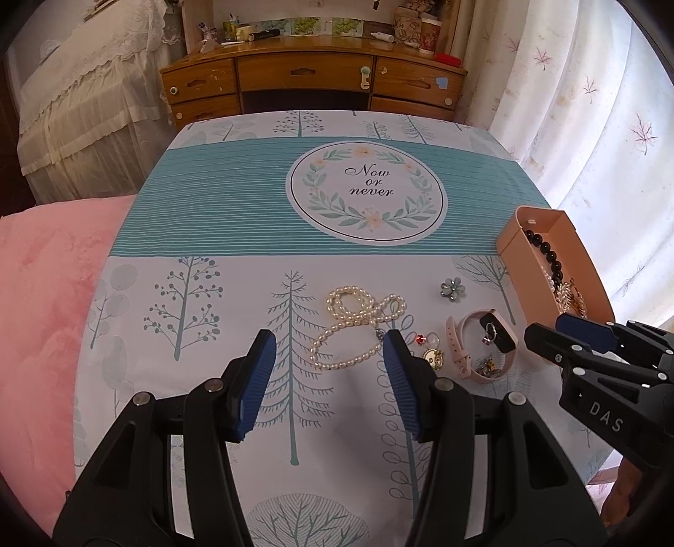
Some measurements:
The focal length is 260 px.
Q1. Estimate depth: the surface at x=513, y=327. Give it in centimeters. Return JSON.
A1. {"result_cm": 20.5}

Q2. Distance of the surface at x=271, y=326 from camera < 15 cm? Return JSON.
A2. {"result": false}

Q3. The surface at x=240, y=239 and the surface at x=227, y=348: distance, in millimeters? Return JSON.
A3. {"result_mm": 113}

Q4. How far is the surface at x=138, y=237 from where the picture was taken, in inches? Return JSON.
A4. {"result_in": 10.0}

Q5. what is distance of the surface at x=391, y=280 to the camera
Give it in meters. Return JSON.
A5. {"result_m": 0.232}

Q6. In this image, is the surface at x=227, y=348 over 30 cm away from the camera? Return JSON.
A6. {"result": false}

